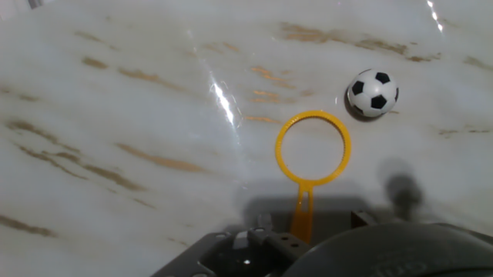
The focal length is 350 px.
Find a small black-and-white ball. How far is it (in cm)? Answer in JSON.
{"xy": [372, 89], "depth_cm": 24.7}
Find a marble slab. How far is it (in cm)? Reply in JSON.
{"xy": [155, 88], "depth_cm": 27.5}
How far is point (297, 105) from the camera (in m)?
0.278
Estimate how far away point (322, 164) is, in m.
0.277
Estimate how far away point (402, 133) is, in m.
0.280
